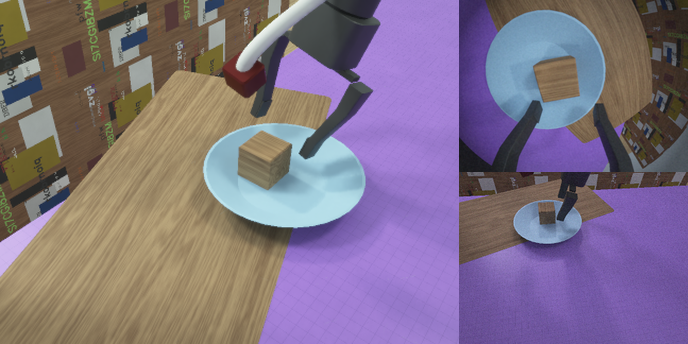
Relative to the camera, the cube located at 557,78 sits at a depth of 9 cm.
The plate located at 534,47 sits 11 cm from the camera.
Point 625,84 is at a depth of 16 cm.
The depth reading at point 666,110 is 29 cm.
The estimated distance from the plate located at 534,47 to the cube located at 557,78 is 6 cm.
